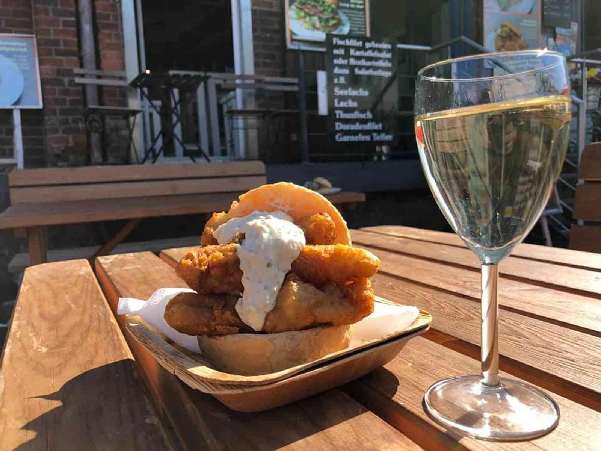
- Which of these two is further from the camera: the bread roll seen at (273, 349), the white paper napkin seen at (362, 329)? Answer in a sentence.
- The white paper napkin is more distant.
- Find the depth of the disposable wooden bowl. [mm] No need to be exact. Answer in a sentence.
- The depth is 339 mm.
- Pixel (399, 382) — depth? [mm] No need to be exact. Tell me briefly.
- Estimated at 401 mm.
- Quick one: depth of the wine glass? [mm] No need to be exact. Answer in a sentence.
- It's 364 mm away.
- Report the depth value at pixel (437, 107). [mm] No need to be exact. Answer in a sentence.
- It's roughly 373 mm from the lens.
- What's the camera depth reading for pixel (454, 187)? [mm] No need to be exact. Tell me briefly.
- Estimated at 374 mm.
